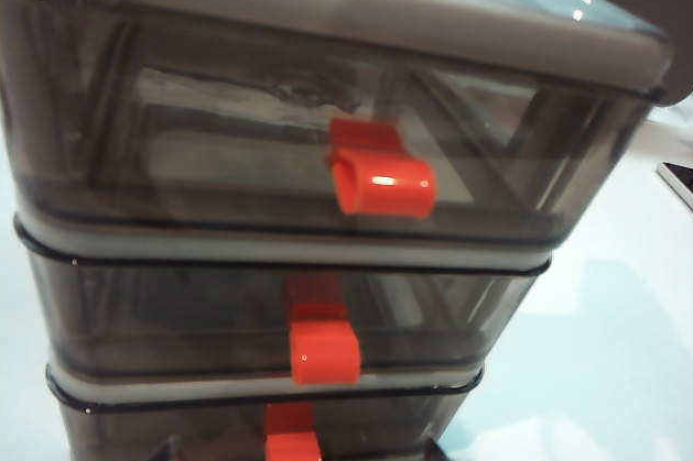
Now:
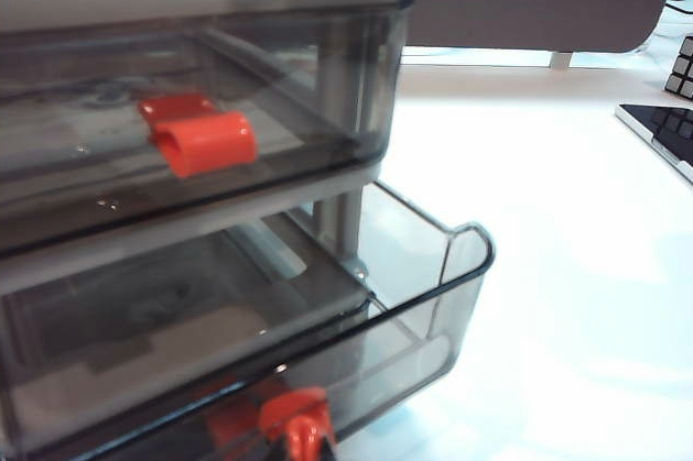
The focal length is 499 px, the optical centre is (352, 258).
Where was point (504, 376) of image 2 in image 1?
out of view
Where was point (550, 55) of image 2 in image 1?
hidden
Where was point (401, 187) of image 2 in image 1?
hidden
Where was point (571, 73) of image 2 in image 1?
hidden
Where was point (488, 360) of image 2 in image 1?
[587, 447]
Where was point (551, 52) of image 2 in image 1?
hidden
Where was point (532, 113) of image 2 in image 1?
hidden
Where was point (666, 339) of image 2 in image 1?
out of view
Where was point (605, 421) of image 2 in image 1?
out of view
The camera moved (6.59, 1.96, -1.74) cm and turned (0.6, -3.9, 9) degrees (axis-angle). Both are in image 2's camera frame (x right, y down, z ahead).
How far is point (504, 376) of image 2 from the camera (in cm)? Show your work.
In image 1: out of view, so can't triangulate
Estimated depth ≈ 21.8 cm
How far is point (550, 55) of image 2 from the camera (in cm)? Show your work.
In image 1: hidden, so can't triangulate
Estimated depth ≈ 60.5 cm
